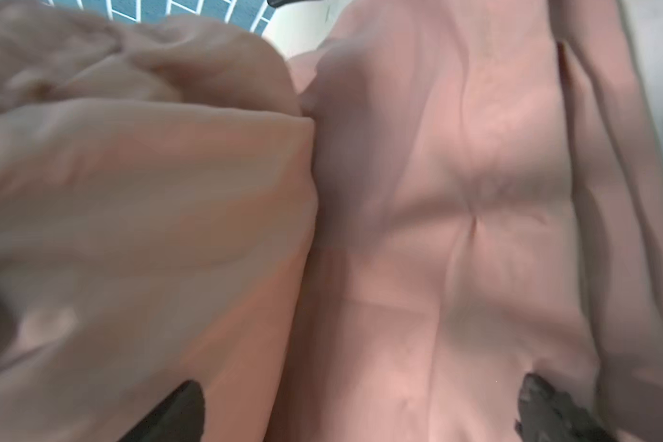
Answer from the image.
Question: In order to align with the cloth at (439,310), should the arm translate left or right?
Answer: My answer: right.

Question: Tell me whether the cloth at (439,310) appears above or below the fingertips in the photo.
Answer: In the photo, the cloth at (439,310) is above the fingertips.

